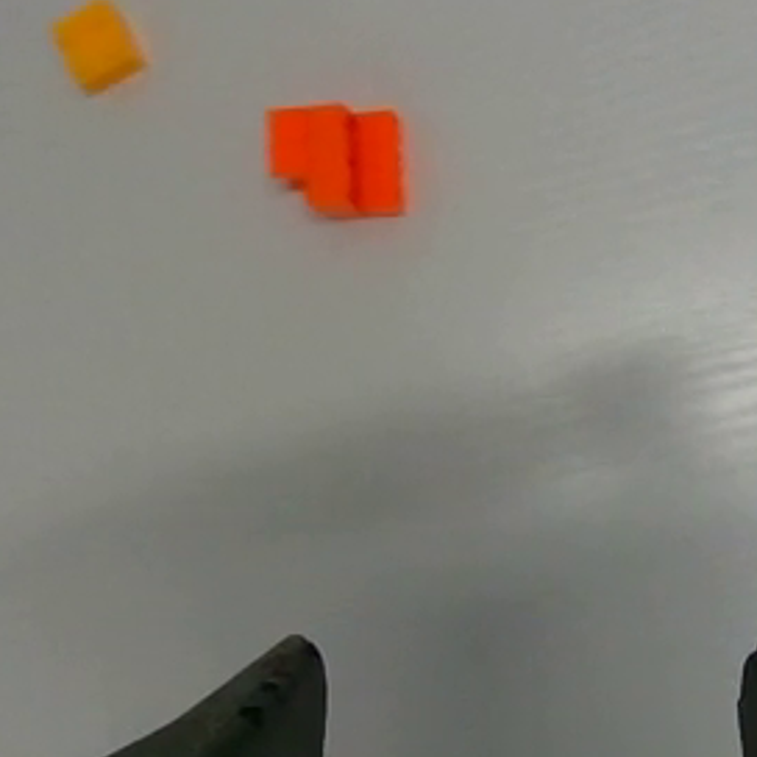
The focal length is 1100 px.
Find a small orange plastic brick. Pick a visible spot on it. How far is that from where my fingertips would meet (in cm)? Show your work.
Where the fingertips would meet: pixel (530, 664), depth ≈ 14.9 cm
Small orange plastic brick: pixel (96, 40), depth ≈ 26.4 cm
Ahead = object depth - fingertip depth = 26.4 - 14.9 = 11.5 cm
Right of the fingertips ≈ -10.7 cm
Down from the fingertips ≈ -13.3 cm
Straight-line distance = √(ahead² + right² + down²) = √(11.5² + (-10.7)² + (-13.3)²) = 20.6 cm
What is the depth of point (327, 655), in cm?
27.8
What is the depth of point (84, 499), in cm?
27.9
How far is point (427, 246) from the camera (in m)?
0.27
